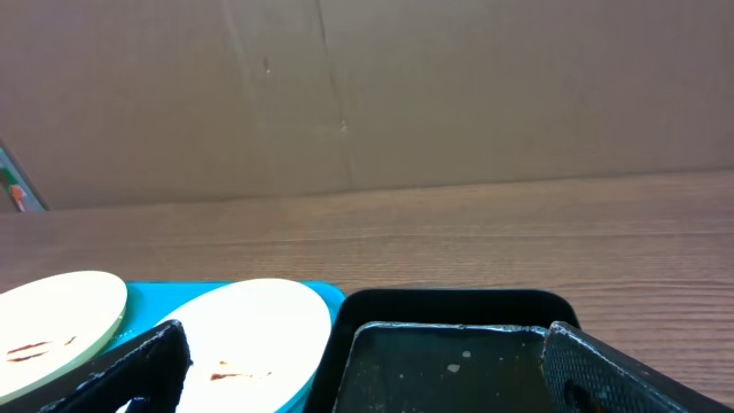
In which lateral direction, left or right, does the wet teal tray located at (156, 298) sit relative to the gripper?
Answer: left
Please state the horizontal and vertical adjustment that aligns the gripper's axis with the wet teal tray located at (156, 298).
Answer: left by 24.7 centimetres, down by 21.2 centimetres
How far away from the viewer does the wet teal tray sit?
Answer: roughly 43.8 centimetres
